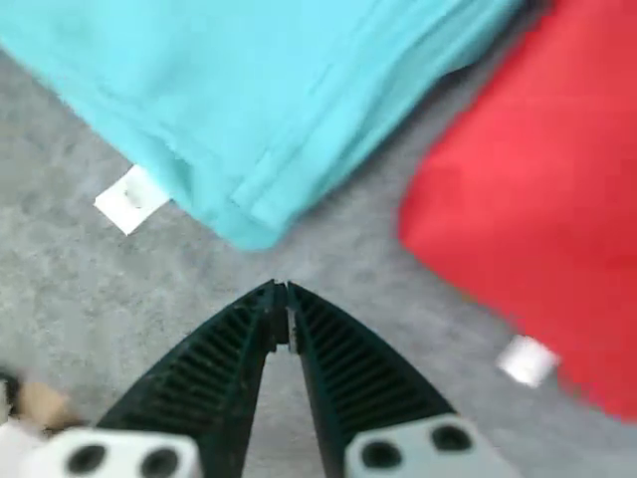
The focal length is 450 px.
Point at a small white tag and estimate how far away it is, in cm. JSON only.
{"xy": [130, 199], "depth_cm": 16.8}
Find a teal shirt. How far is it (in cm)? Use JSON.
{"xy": [250, 90], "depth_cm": 13.8}
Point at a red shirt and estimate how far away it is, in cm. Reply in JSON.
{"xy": [537, 220], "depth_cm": 13.8}
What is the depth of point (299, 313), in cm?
11.6
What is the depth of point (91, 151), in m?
0.161
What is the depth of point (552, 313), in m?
0.152
